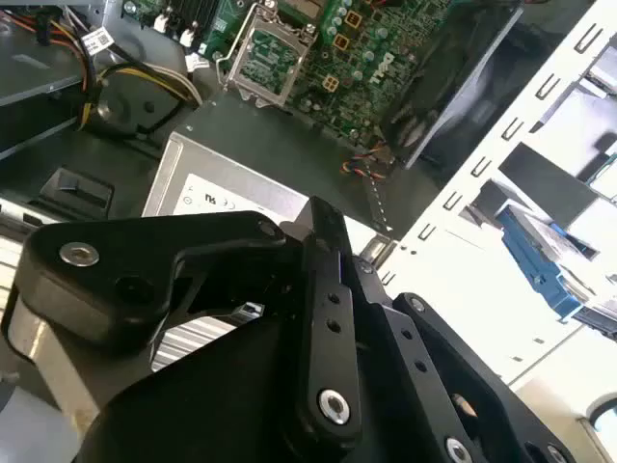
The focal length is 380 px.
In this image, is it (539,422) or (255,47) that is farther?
(255,47)

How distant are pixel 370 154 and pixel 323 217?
194 millimetres

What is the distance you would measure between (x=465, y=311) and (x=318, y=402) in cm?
46.1

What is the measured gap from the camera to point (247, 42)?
0.963 ft

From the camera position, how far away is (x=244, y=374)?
70 mm

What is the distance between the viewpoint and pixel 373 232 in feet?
0.758

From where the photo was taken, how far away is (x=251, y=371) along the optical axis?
0.235ft

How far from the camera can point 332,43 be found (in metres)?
0.305

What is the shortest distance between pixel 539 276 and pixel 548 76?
172 mm

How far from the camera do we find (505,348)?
0.508 meters

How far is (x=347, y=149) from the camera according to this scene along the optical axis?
347 mm

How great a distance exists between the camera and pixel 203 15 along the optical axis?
0.960 feet

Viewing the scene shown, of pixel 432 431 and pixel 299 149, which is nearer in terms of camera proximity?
pixel 432 431

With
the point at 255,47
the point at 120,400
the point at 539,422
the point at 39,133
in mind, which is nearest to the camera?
the point at 120,400

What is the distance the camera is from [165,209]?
22.6cm

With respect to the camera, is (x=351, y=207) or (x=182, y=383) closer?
(x=182, y=383)

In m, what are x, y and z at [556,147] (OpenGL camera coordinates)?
(0.234, 0.079, -0.355)

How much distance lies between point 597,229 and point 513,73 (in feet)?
0.424

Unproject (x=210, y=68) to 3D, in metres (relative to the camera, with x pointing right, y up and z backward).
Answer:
(-0.083, 0.139, -0.325)

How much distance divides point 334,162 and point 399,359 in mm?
231

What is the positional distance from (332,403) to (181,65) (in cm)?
33.0

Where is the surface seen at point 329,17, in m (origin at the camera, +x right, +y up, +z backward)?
(0.017, 0.166, -0.295)

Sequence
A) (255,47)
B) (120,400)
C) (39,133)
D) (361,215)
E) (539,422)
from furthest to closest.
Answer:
(255,47) > (39,133) > (361,215) > (539,422) > (120,400)
